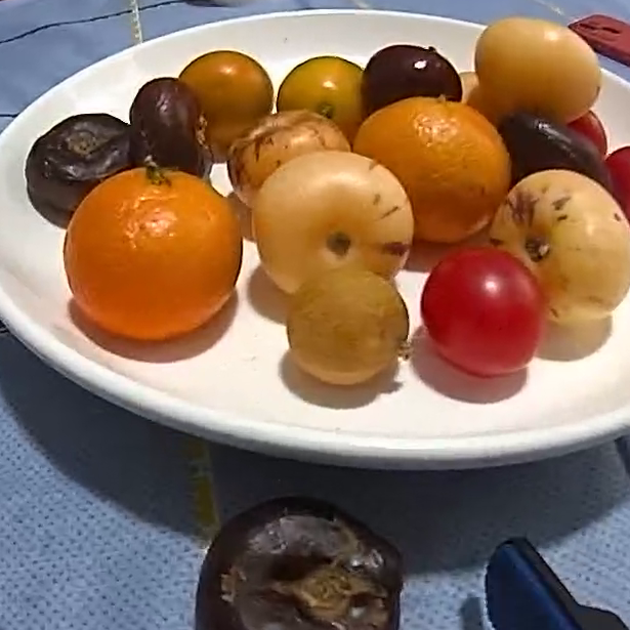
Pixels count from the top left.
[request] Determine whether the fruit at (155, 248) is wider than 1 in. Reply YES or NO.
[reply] YES
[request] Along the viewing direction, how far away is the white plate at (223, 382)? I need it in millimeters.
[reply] Roughly 153 mm
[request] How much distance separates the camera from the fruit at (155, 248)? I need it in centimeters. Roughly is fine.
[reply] Roughly 14 cm
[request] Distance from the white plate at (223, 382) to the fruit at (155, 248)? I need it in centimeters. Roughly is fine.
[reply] Roughly 4 cm
